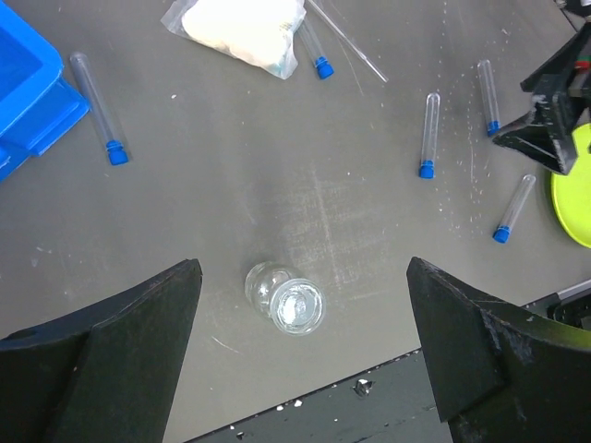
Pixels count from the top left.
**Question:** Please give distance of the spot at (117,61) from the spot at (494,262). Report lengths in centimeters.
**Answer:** Best guess: 41.8 centimeters.

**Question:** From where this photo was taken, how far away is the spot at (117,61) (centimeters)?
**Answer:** 28.5 centimeters or so.

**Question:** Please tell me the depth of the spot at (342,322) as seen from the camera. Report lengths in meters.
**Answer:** It's roughly 0.345 meters from the lens.

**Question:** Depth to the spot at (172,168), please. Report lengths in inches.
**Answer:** Looks like 11.7 inches.

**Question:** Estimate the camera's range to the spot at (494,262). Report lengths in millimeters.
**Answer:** Estimated at 400 millimeters.

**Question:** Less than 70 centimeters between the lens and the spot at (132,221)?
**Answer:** yes

